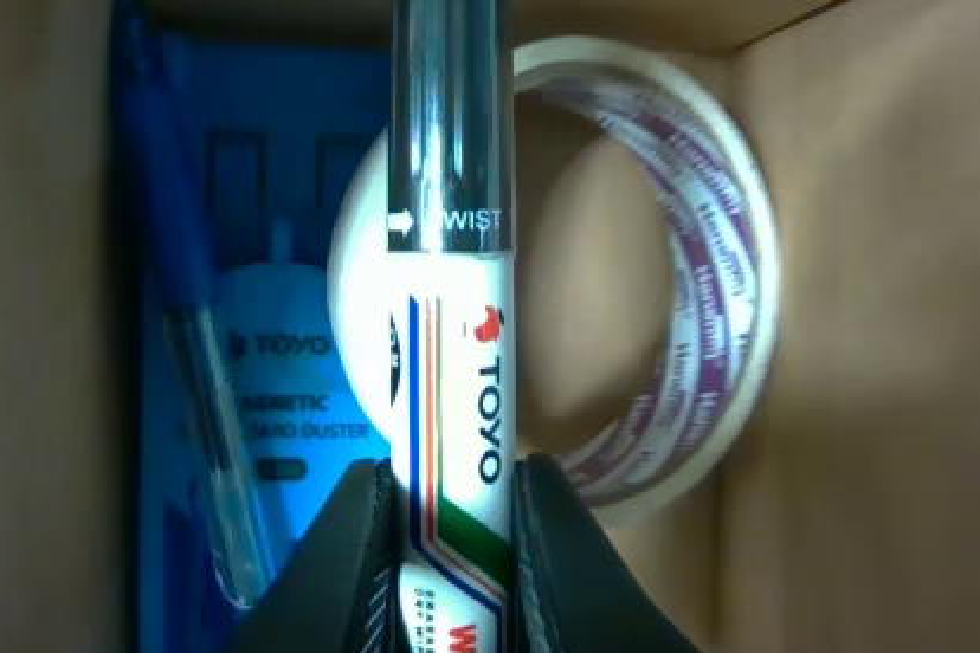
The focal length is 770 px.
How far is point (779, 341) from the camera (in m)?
0.155
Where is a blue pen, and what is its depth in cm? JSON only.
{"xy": [173, 223], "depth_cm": 13.8}
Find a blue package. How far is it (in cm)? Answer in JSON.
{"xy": [280, 102], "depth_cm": 15.8}
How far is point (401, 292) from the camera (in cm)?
8.5
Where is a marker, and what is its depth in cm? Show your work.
Pixel: (453, 110)
Edges: (397, 287), (513, 285)
Span in pixels = √((513 - 397)² + (287 - 285)²) = 116 px
True span ≈ 1.3 cm
Depth = focal length · true span / span in pixels = 770 · 1.3 / 116 = 8.6 cm
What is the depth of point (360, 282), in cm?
13.0
